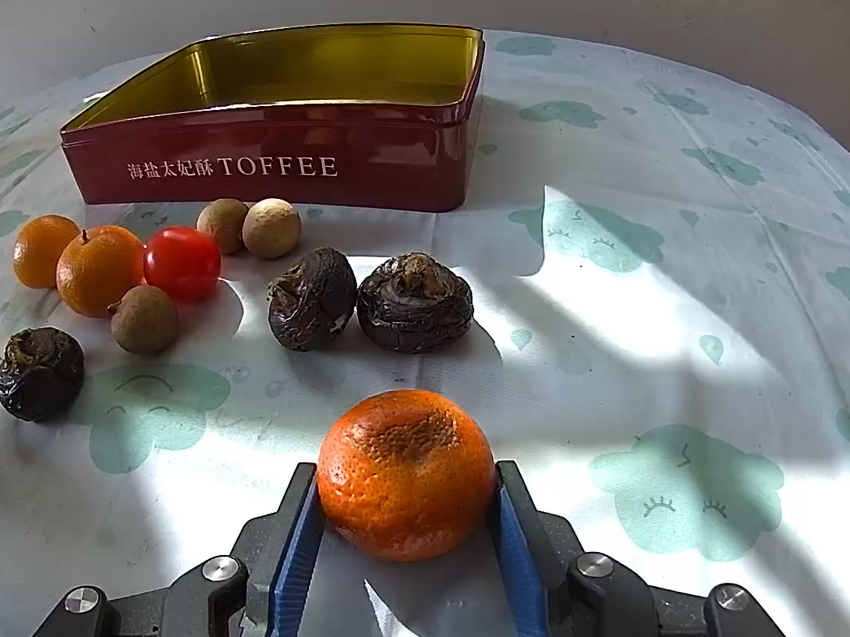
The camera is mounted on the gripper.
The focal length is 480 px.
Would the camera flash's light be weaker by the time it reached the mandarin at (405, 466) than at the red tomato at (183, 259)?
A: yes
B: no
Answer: B
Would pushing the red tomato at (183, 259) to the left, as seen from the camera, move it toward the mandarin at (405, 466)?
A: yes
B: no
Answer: B
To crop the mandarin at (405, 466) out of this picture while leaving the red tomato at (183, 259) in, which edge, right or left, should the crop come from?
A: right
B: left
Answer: A
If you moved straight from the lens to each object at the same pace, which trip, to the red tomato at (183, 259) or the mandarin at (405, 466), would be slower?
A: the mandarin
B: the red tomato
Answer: B
